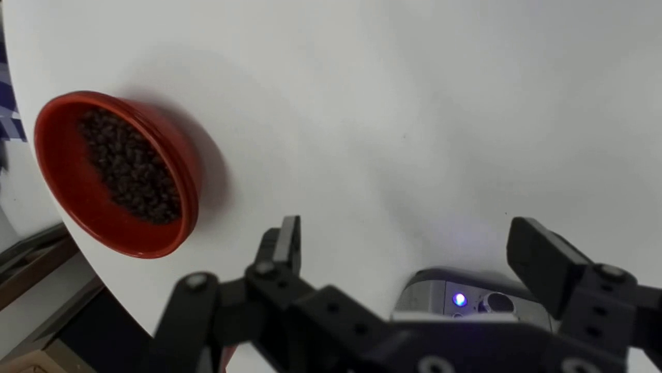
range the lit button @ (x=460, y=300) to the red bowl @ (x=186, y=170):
26 cm
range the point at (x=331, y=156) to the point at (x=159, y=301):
38 cm
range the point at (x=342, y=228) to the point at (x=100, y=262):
39 cm
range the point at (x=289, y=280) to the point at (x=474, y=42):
22 cm
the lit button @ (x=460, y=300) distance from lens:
32 cm
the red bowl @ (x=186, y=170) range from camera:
34 cm
